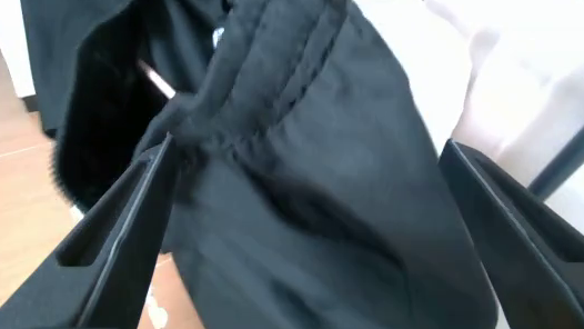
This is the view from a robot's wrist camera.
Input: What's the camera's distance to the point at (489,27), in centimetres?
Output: approximately 65.7 cm
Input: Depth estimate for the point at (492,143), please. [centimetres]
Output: approximately 75.7 cm
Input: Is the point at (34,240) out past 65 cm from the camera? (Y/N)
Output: Y
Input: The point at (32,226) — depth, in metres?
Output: approximately 1.253 m
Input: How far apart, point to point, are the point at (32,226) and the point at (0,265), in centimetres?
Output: approximately 16.0 cm
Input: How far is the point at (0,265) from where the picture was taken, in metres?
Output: approximately 1.138 m
